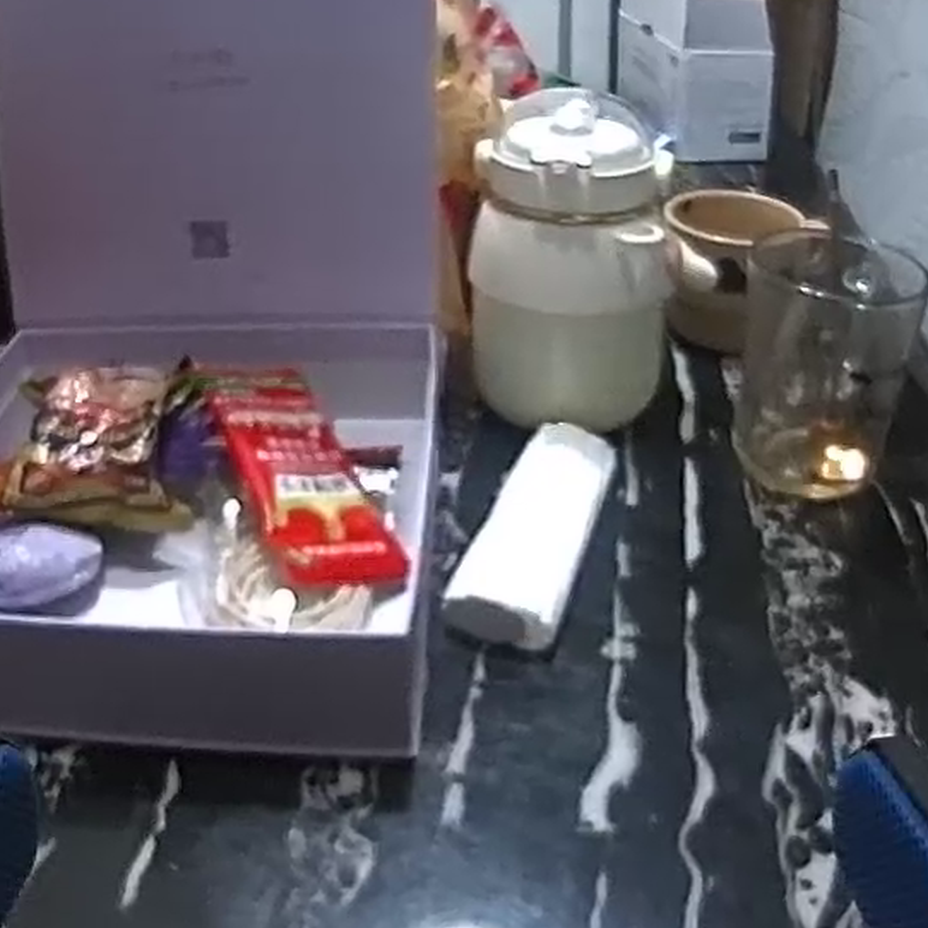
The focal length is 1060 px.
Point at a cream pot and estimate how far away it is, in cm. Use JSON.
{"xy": [571, 283], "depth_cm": 46.9}
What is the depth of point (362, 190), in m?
0.484
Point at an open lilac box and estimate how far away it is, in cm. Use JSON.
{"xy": [134, 668], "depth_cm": 34.1}
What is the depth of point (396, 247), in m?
0.494
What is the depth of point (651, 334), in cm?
49.9
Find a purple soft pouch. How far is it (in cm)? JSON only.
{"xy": [23, 569], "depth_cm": 39.8}
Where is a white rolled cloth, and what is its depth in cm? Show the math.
Position in the image: (536, 531)
Opposite edges: (486, 516), (584, 558)
Size in pixels = √((584 - 486)² + (558 - 516)²) = 107 px
Physical size ≈ 4.4 cm
Distance from the camera = focal length · physical size / size in pixels = 1060 · 4.4 / 107 = 43.6 cm
